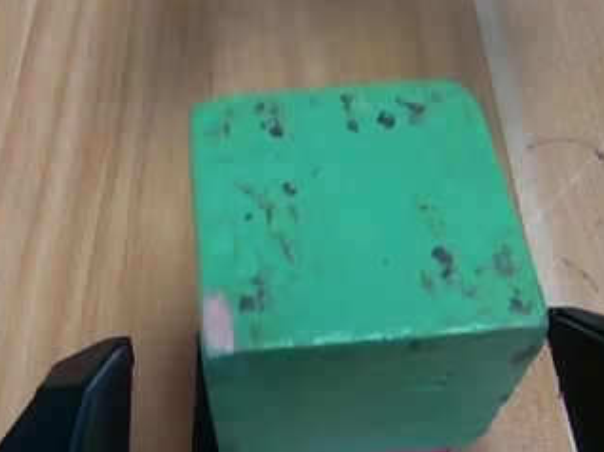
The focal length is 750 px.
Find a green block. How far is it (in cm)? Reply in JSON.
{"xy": [373, 304], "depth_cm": 8.8}
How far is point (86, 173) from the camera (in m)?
0.203
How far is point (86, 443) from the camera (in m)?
0.093
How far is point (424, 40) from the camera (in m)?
0.228
